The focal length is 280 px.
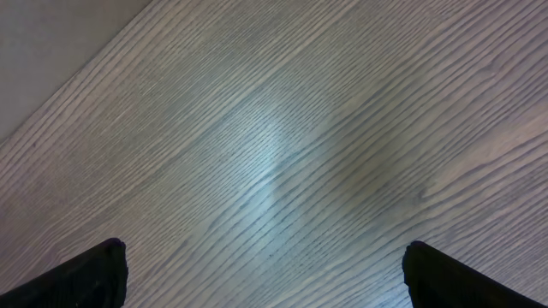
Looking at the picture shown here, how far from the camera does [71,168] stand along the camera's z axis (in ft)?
1.155

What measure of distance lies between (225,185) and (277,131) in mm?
88

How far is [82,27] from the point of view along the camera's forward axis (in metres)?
0.308

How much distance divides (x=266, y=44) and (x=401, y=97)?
16.1cm

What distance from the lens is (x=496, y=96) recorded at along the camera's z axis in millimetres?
287

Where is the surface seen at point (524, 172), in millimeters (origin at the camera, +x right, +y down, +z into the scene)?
(262, 20, 285)

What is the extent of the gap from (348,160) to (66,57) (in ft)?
1.151

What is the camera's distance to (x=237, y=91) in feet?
1.059

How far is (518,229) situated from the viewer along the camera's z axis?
0.938 feet

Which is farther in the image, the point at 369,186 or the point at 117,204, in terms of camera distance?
the point at 117,204

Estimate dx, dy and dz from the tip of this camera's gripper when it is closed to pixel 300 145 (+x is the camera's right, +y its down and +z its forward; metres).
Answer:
(0.033, -0.043, 0.219)

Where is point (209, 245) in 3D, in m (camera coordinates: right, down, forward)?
(-0.074, 0.109, 0.329)

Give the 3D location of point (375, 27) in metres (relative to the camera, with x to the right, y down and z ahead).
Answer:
(0.114, -0.137, 0.303)

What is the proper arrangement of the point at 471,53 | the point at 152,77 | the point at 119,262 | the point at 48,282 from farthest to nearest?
the point at 152,77 → the point at 471,53 → the point at 119,262 → the point at 48,282

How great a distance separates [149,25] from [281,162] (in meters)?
0.232

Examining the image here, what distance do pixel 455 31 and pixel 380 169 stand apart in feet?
0.547

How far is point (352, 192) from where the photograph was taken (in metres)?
0.307

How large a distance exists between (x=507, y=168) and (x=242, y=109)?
28.9cm

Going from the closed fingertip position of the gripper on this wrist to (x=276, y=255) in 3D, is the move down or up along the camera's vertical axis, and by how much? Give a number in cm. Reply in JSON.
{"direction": "down", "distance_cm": 8.3}

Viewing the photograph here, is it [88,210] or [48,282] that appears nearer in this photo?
[48,282]

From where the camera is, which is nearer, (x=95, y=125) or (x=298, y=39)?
(x=298, y=39)

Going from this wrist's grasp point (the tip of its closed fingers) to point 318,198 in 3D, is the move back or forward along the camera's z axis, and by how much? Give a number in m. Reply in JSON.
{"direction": "forward", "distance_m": 0.217}

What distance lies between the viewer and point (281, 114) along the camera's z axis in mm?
316

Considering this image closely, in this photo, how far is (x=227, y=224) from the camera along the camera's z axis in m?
0.325

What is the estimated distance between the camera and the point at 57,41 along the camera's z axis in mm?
302

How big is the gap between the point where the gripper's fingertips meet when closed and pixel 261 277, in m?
0.252

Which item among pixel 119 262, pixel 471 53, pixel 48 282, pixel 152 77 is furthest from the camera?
pixel 152 77
